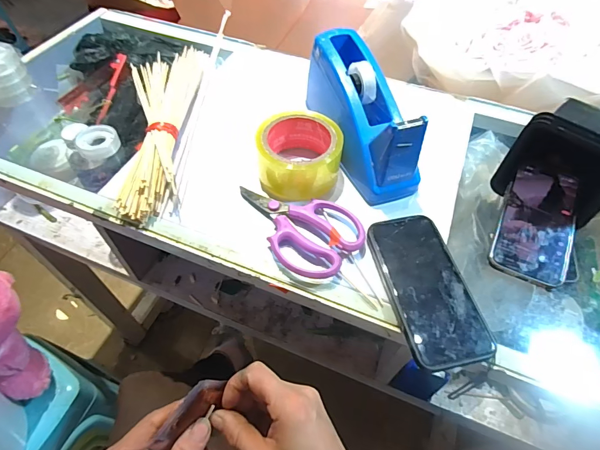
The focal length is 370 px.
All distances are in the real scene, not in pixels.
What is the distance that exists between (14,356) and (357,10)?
956 millimetres

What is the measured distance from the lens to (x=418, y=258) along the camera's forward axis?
38.7cm

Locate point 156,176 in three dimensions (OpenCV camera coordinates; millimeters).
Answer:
(-164, -55, 429)

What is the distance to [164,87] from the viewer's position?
1.775 feet

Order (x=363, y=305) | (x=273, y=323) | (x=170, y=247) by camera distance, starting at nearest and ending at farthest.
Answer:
(x=363, y=305) → (x=170, y=247) → (x=273, y=323)

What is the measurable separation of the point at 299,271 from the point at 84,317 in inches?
39.41

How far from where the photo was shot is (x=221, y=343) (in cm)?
84.9

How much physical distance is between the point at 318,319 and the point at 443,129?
0.328m

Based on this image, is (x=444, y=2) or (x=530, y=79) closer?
(x=530, y=79)

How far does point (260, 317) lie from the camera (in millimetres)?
529

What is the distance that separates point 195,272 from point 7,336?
0.874 feet

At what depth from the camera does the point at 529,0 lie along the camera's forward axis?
84.2cm

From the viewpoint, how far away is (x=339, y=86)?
1.488 ft

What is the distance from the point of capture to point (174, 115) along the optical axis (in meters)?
0.505

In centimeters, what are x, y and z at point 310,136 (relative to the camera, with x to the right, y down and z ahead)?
(1.3, -11.2, 47.6)

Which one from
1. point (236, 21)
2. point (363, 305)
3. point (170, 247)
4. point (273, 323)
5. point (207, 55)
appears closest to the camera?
point (363, 305)

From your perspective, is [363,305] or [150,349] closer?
[363,305]

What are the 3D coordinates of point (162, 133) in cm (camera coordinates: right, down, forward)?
(-17.3, -11.5, 46.8)

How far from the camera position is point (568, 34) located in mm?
724

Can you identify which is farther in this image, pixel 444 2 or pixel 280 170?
pixel 444 2

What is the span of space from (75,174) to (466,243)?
61.5 cm

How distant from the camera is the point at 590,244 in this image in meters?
0.486

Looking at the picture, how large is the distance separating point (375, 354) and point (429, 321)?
0.182 metres
